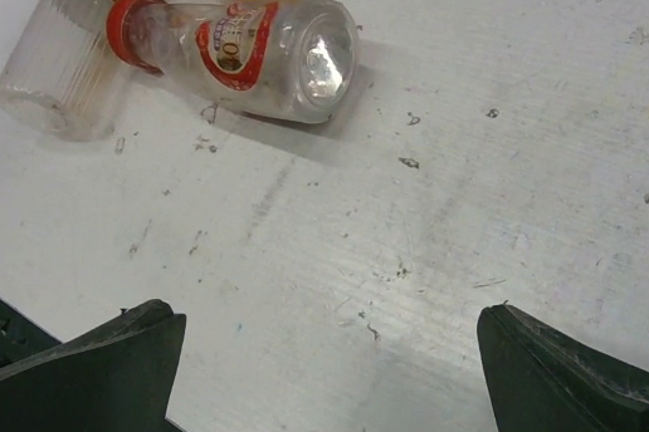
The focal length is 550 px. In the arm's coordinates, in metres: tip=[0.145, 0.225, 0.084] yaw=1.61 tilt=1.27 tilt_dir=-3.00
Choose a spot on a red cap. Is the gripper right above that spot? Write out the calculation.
Red cap: pixel (130, 3)
Going straight down, the gripper lands at: (396, 365)
Error right in the image ~ -0.132 m
Error up in the image ~ 0.199 m
Image right, in the arm's axes = (cos(yaw), sin(yaw)) = (cos(1.61), sin(1.61)) = (-0.039, 0.999)
Image up, in the arm's axes = (-sin(yaw), cos(yaw)) = (-0.999, -0.039)
Move = error right * image right + error up * image up = -0.132 * (-0.039, 0.999) + 0.199 * (-0.999, -0.039) = (-0.194, -0.140) m
Goal = tip + move = (0.145, 0.225) + (-0.194, -0.140) = (-0.049, 0.085) m
Distance to move = sqrt((-0.194)**2 + (-0.140)**2) = 0.239 m
Lined up (within 0.02 m)? 0.239 >= 0.02, so no
